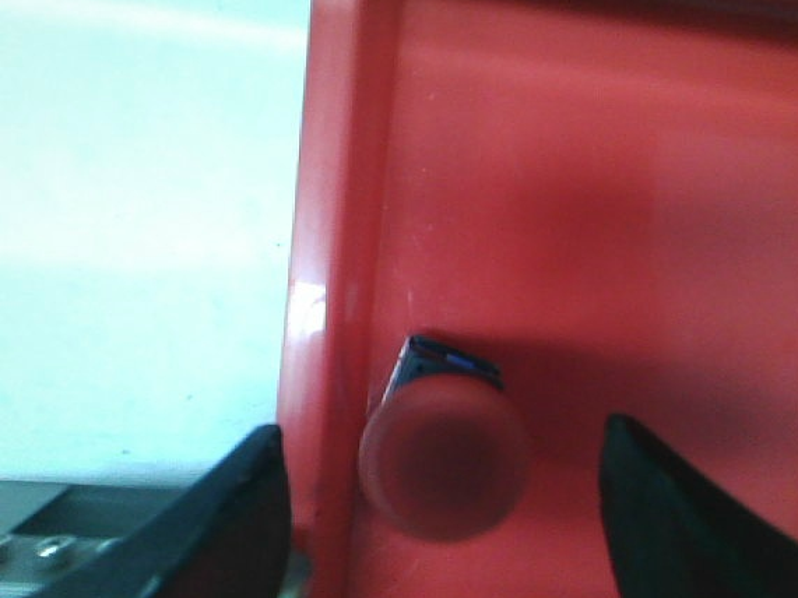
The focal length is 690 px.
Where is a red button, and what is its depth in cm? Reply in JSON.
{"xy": [445, 467], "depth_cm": 14.4}
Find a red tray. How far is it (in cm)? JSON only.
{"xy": [671, 218], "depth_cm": 22.3}
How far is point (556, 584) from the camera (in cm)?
22.7
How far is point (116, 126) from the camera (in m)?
0.21
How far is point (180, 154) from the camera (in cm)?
21.1
